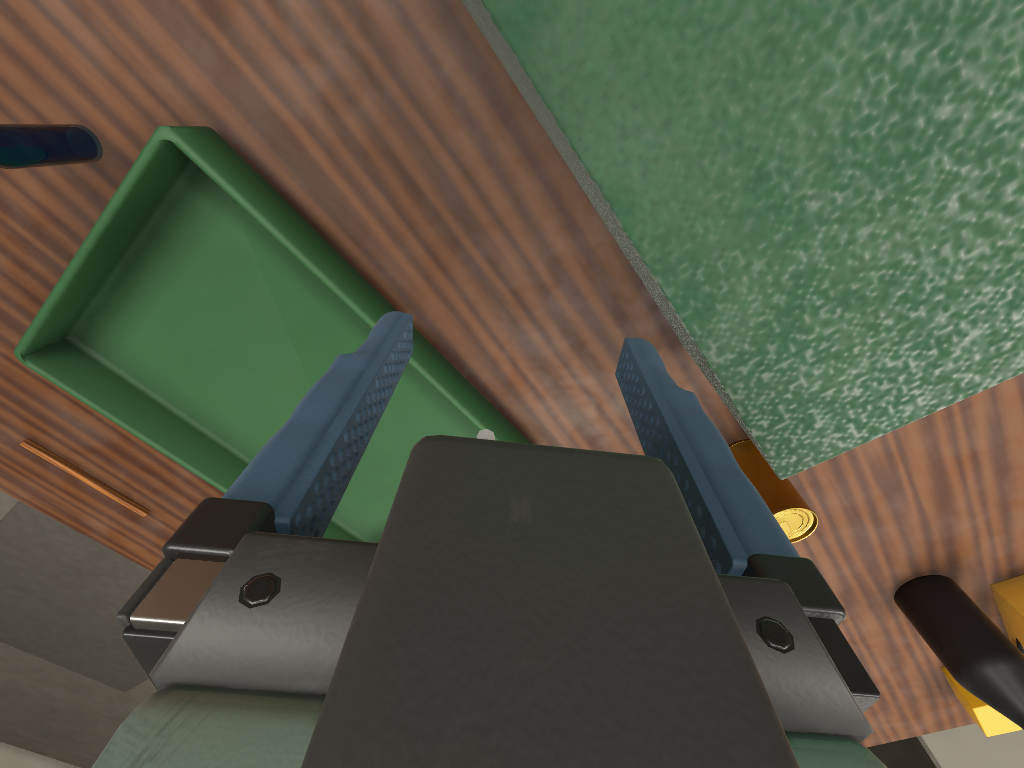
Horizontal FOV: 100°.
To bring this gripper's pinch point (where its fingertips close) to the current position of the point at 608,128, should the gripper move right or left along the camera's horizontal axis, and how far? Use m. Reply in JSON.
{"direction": "right", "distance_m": 0.036}

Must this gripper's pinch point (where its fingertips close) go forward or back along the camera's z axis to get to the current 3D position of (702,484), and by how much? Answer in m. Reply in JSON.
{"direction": "back", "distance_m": 0.071}

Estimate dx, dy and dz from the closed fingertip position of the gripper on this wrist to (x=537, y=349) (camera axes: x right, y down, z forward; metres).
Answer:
(0.023, -0.018, 0.252)

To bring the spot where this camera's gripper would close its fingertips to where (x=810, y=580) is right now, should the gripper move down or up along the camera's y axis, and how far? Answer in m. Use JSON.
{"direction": "down", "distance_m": 0.050}

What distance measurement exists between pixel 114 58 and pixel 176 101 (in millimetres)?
43

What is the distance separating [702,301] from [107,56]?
44.1 cm

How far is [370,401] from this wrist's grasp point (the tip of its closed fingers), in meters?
0.069

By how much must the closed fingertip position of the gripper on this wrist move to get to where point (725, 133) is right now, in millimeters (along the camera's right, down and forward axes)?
(82, -83, 1)

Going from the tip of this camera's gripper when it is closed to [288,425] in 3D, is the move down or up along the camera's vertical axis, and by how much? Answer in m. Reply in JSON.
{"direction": "down", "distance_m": 0.025}

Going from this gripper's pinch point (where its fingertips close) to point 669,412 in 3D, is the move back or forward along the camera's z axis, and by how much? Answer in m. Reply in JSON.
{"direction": "back", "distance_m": 0.046}

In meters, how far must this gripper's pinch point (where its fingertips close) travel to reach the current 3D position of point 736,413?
0.161

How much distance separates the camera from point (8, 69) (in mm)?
313

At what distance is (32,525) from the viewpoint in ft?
5.541

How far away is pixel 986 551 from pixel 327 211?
874 mm

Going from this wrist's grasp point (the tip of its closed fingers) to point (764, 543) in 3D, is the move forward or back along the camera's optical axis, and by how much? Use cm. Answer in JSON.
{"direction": "back", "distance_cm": 8.5}

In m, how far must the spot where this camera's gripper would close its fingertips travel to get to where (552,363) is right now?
0.263

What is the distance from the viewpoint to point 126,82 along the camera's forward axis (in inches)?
12.40

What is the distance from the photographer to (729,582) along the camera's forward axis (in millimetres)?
63

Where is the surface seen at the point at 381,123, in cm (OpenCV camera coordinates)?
(-9.9, -19.8, 32.5)

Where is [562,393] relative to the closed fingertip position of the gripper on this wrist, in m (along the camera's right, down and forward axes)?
(0.050, 0.025, 0.278)
